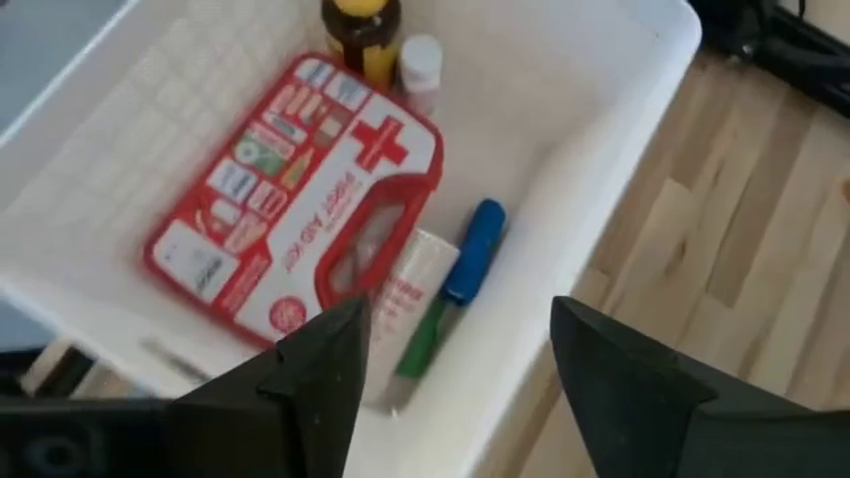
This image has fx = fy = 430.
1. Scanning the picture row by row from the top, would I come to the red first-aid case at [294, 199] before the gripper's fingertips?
yes
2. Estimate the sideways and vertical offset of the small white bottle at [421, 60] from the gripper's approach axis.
left by 1.7 centimetres, up by 7.8 centimetres
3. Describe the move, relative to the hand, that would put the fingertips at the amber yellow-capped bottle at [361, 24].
left by 6.7 centimetres, up by 10.5 centimetres, forward by 30.4 centimetres
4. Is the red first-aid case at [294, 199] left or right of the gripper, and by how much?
left by 12.1 centimetres
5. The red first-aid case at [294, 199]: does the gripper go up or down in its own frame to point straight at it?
down
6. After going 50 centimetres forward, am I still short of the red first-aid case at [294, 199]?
no
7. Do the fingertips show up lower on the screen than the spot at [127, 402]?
no
